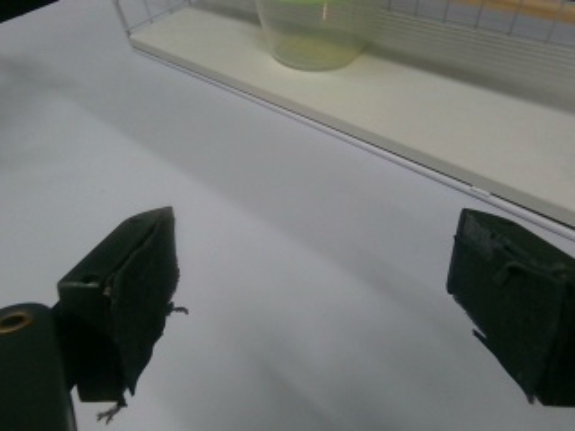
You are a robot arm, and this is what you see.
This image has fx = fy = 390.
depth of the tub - 26.7 centimetres
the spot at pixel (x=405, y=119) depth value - 24.5 centimetres
